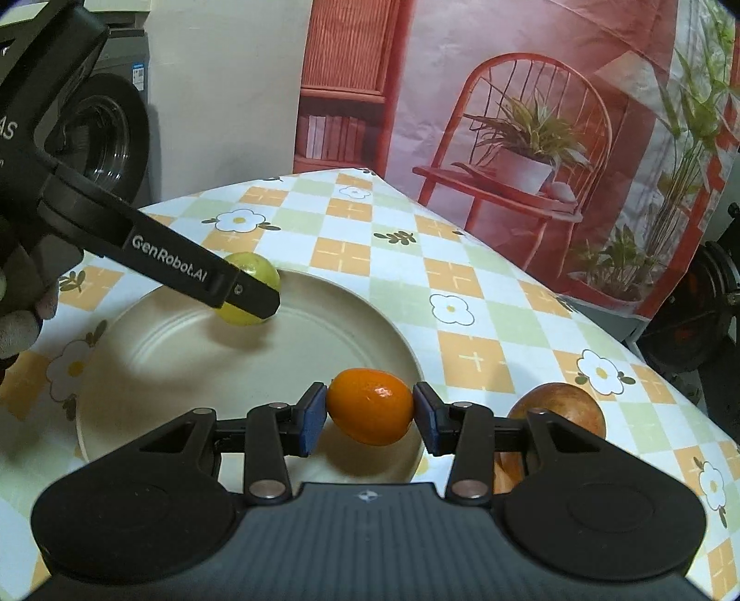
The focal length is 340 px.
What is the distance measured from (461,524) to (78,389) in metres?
0.233

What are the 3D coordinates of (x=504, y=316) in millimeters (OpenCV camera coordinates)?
(124, 11, 297)

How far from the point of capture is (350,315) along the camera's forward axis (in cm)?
23.3

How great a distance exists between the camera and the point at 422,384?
0.134 meters

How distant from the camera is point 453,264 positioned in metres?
0.353

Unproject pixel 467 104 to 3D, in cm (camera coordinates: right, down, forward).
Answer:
(21.1, -42.6, 62.4)

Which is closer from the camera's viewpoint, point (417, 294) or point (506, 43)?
point (417, 294)

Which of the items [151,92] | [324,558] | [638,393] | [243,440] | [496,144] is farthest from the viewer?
[151,92]

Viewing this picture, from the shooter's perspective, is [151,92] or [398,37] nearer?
[398,37]

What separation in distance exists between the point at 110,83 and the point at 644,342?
1.963 m

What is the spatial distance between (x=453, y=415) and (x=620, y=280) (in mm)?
1051

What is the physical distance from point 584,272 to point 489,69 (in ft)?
2.003

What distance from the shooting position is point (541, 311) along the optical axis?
315 mm

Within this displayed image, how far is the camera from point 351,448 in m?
0.171

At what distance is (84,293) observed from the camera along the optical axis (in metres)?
0.224

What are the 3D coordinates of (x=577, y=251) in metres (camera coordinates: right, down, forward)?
(0.572, -0.145, 0.811)

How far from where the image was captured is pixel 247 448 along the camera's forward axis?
71 millimetres

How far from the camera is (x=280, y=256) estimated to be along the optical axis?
306 millimetres

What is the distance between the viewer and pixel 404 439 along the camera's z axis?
165 mm

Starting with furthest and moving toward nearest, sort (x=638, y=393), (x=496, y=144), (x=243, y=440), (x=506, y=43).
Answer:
(x=496, y=144)
(x=506, y=43)
(x=638, y=393)
(x=243, y=440)

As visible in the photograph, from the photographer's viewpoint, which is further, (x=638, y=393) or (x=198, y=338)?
(x=638, y=393)

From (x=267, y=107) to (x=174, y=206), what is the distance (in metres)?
0.757

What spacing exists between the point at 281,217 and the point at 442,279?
187mm
